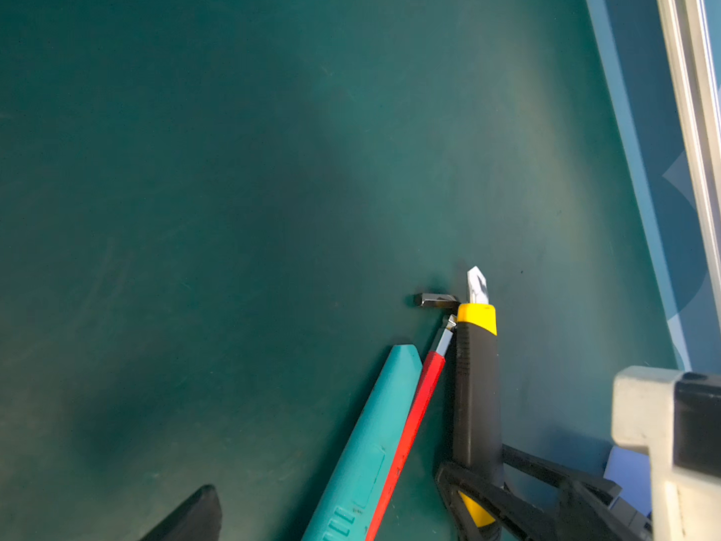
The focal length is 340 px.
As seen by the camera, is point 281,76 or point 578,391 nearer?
point 281,76

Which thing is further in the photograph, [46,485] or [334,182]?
[334,182]

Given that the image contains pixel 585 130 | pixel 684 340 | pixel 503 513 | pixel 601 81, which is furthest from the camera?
pixel 684 340

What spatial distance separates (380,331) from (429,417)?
61mm

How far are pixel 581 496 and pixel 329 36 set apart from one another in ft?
0.666

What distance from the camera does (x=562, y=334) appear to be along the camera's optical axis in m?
0.286

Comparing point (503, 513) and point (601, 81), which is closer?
point (503, 513)

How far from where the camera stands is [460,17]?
9.42 inches

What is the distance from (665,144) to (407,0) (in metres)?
0.392

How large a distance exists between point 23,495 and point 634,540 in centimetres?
16.3

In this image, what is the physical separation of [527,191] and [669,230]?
33.3 cm

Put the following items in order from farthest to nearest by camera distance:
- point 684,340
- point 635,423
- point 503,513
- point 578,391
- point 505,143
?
point 684,340
point 578,391
point 505,143
point 503,513
point 635,423

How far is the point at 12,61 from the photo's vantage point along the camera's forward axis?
4.55 inches

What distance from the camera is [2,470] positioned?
10.3cm

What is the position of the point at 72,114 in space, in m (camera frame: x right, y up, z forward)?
(-0.093, 0.047, 0.121)

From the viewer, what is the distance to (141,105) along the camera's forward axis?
0.432 feet

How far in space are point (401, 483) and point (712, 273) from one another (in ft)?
1.702

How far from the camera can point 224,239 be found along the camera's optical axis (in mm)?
142

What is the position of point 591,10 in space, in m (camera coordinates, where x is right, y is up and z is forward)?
(0.255, 0.265, 0.366)

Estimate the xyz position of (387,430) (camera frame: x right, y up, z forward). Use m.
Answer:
(0.014, -0.076, 0.163)

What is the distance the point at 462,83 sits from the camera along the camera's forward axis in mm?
234

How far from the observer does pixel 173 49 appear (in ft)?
0.457

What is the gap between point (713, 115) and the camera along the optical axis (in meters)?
0.338
